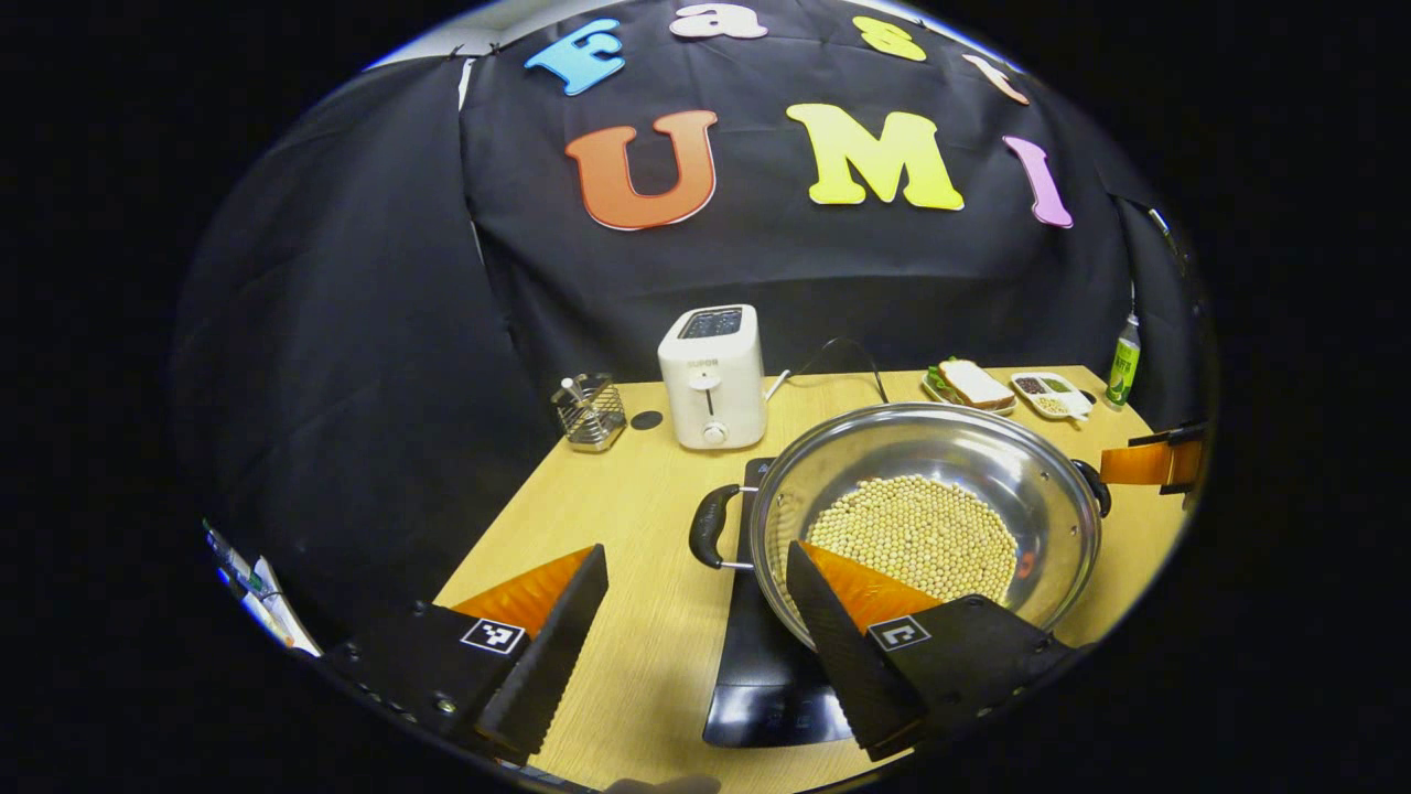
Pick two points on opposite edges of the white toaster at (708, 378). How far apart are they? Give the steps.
Actual size ~ 11.6 cm
Edges: (665, 383), (762, 373)
Size in the image = sqrt((762 - 665)**2 + (383 - 373)**2) = 98 px
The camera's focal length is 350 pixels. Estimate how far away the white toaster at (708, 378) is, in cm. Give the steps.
Depth = focal length * actual size / size in the image = 350 * 11.6 / 98 = 41.4 cm
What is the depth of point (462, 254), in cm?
53.0
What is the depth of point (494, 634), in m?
0.060
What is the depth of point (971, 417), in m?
0.289
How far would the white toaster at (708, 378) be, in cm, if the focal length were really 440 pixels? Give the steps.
Depth = focal length * actual size / size in the image = 440 * 11.6 / 98 = 52.1 cm
